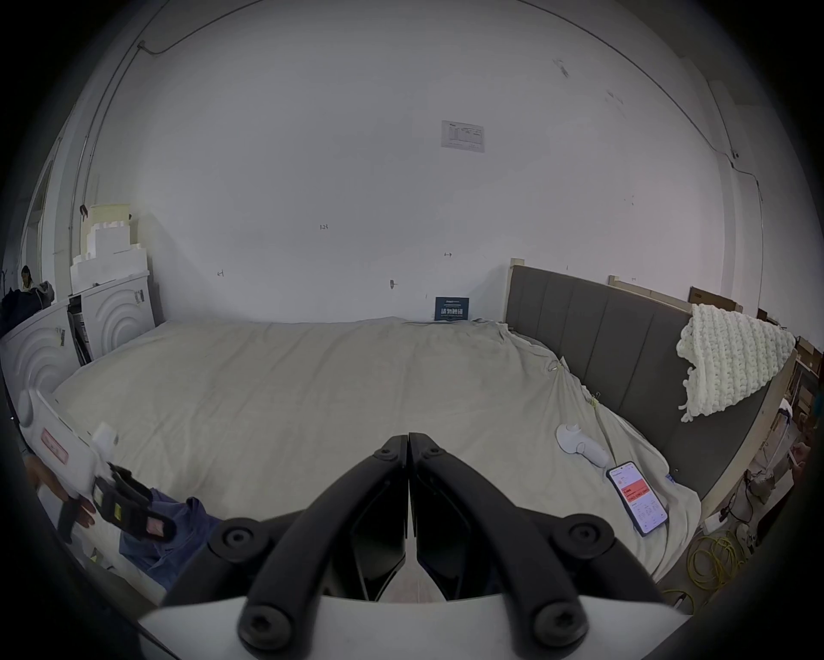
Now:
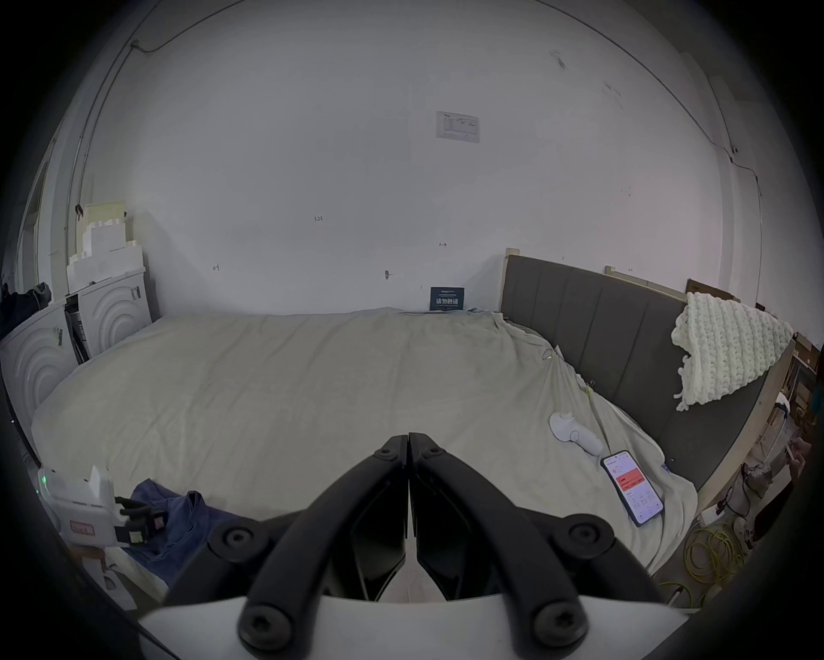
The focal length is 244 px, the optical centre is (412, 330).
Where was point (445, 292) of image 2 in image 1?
[450, 302]
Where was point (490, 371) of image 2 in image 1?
[496, 382]
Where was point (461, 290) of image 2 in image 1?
[466, 300]
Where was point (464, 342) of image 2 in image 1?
[469, 353]
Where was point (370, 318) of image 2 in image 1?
[375, 327]
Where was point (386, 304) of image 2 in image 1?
[391, 314]
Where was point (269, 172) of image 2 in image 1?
[275, 179]
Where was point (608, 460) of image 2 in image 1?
[613, 472]
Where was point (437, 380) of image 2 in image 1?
[444, 392]
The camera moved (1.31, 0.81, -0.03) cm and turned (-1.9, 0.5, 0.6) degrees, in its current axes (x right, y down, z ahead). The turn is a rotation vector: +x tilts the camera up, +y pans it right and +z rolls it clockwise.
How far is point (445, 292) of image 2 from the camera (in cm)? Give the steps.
Match in image 1: (450, 302)
Lens distortion: small
Without the rotation = (450, 302) rotated by (1.9, -0.5, -0.6) degrees = (448, 293)
Disparity in x = 448 - 445 = 3 px, too small to triangulate
Depth by eye: about 123.5 cm
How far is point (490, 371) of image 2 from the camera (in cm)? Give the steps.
Match in image 1: (496, 382)
Lens distortion: small
Without the rotation = (496, 382) rotated by (1.9, -0.5, -0.6) degrees = (494, 373)
Disparity in x = 494 - 490 = 4 px, too small to triangulate
Depth by eye: about 63.4 cm
